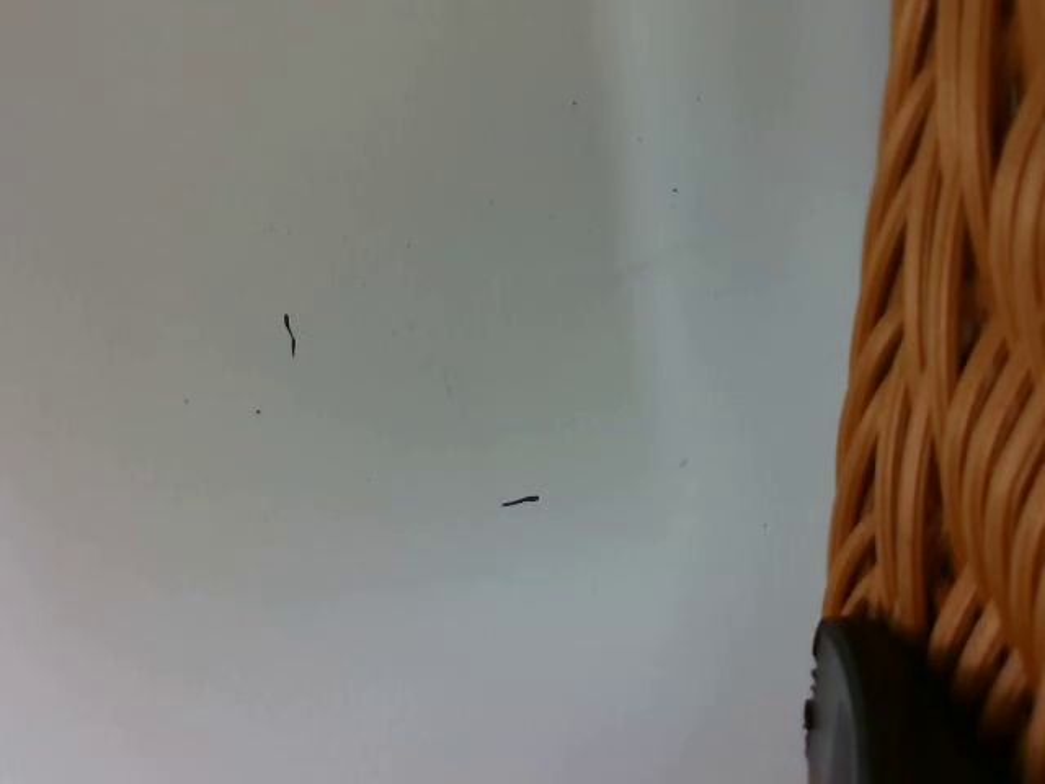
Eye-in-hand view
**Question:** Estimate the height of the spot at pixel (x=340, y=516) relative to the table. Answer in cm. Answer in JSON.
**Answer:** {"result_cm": 0.0}

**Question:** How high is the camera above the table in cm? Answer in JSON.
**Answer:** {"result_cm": 33.4}

